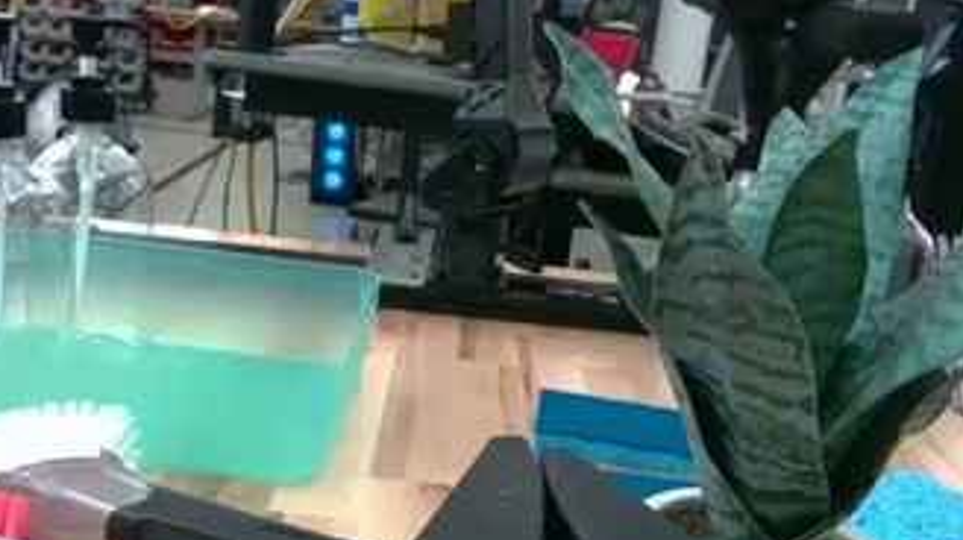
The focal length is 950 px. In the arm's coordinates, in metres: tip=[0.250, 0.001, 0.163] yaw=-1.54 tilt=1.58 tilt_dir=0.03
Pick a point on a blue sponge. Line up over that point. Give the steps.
Blue sponge: at (938, 532)
Going straight down, the gripper lands: below the image
Error right in the image ~ 0.255 m
Error up in the image ~ 0.321 m
Image right, in the arm's axes = (cos(yaw), sin(yaw)) = (cos(-1.54), sin(-1.54)) = (0.031, -1.000)
Image up, in the arm's axes = (-sin(yaw), cos(yaw)) = (1.000, 0.031)
Move = error right * image right + error up * image up = 0.255 * (0.031, -1.000) + 0.321 * (1.000, 0.031) = (0.329, -0.245) m
Target = tip + move = (0.250, 0.001) + (0.329, -0.245) = (0.579, -0.244) m
Distance to move = sqrt(0.329**2 + (-0.245)**2) = 0.410 m
Lined up before moving (within 0.02 m)? 0.410 >= 0.02, so no
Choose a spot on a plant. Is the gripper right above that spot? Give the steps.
Plant: at (814, 350)
Going straight down, the gripper lands: below the image
Error right in the image ~ 0.108 m
Error up in the image ~ 0.183 m
Image right, in the arm's axes = (cos(yaw), sin(yaw)) = (cos(-1.54), sin(-1.54)) = (0.031, -1.000)
Image up, in the arm's axes = (-sin(yaw), cos(yaw)) = (1.000, 0.031)
Move = error right * image right + error up * image up = 0.108 * (0.031, -1.000) + 0.183 * (1.000, 0.031) = (0.186, -0.102) m
Target = tip + move = (0.250, 0.001) + (0.186, -0.102) = (0.436, -0.101) m
Distance to move = sqrt(0.186**2 + (-0.102)**2) = 0.212 m
Lined up (within 0.02 m)? 0.212 >= 0.02, so no
